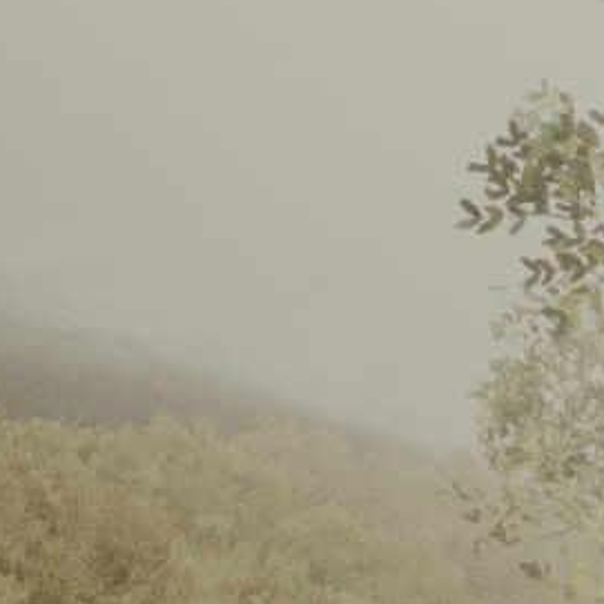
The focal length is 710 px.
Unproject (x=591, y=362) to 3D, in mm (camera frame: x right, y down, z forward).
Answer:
(3190, 623, 7806)

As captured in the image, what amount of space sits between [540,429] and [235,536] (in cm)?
381

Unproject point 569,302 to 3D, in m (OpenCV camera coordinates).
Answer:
(1.73, -0.01, 4.53)

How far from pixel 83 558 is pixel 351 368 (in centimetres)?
2057

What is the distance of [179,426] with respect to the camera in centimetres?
1126

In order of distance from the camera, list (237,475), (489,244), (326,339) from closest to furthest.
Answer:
(237,475)
(326,339)
(489,244)

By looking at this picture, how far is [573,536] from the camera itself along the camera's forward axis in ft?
45.9

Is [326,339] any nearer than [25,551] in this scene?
No

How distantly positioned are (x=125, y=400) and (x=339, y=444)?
4.05 metres

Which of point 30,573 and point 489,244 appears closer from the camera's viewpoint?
point 30,573

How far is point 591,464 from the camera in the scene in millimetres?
7161

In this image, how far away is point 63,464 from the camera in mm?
8664

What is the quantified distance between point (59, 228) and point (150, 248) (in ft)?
23.4

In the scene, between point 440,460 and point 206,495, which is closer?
point 206,495

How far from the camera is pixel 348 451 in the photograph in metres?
15.4

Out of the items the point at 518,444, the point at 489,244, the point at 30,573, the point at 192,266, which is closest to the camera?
the point at 30,573

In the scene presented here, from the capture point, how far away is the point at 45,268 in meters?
21.5

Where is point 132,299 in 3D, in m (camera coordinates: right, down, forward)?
(-4.93, -0.29, 22.46)
